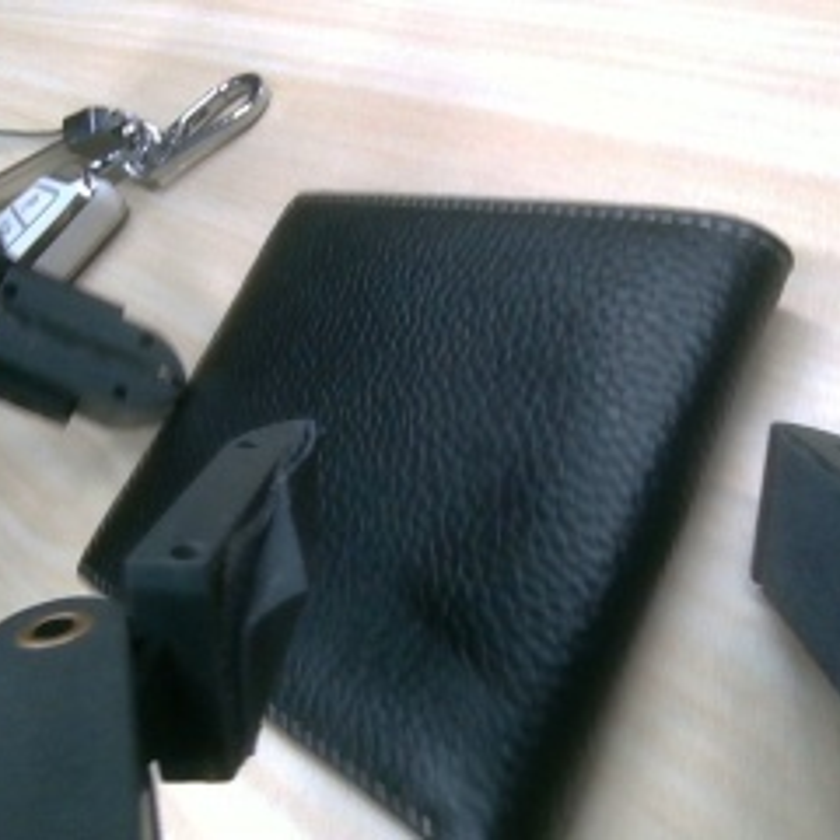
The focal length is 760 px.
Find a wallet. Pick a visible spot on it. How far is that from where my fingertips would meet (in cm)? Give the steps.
Where the fingertips would meet: at (527, 464), depth ≈ 11.2 cm
Wallet: at (502, 341), depth ≈ 13.4 cm
Ahead = object depth − fingertip depth = 13.4 − 11.2 = 2.2 cm
Right of the fingertips ≈ -0.3 cm
Down from the fingertips ≈ -2.0 cm
Straight-line distance = √(ahead² + right² + down²) = √(2.2² + (-0.3)² + (-2.0)²) = 3.0 cm
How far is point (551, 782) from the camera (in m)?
0.106
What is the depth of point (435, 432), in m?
0.133
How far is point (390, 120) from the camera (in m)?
0.196
